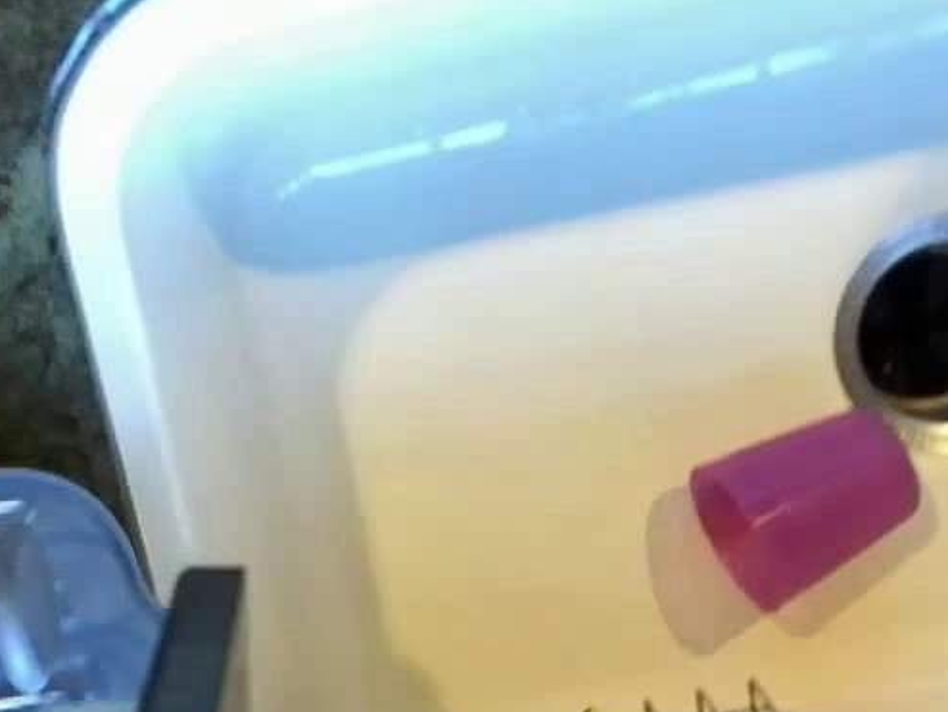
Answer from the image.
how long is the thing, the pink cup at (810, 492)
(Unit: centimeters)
9.4 centimeters
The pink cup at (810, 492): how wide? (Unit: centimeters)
6.7 centimeters
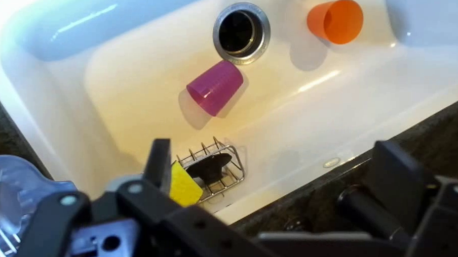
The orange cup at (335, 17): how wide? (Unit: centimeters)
9.4 centimeters
